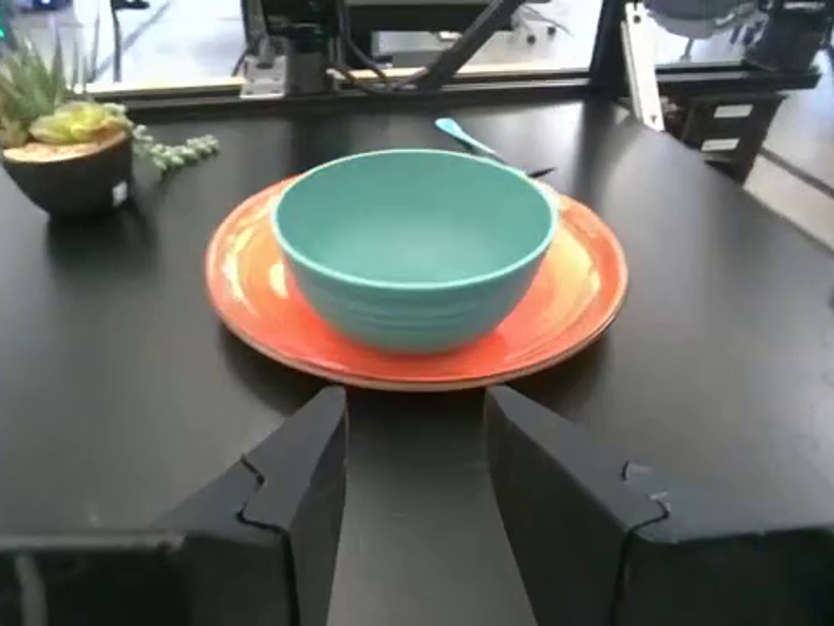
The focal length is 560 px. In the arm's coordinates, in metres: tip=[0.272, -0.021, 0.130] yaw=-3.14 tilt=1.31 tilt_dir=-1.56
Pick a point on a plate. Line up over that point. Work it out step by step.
Plate: pixel (572, 286)
Where the gripper would land: below the picture
Offset right in the picture ≈ 0.110 m
Offset up in the picture ≈ 0.213 m
Picture right, in the arm's axes = (cos(yaw), sin(yaw)) = (cos(-3.14), sin(-3.14)) = (-1.000, -0.002)
Picture up, in the arm's axes = (-sin(yaw), cos(yaw)) = (0.002, -1.000)
Move = offset right × picture right + offset up × picture up = 0.110 × (-1.000, -0.002) + 0.213 × (0.002, -1.000) = (-0.110, -0.213) m
Goal = tip + move = (0.272, -0.021) + (-0.110, -0.213) = (0.162, -0.234) m
Length of the move = √((-0.110)² + (-0.213)²) = 0.240 m
Lined up to begin with (within 0.02 m)? 0.240 ≥ 0.02, so no
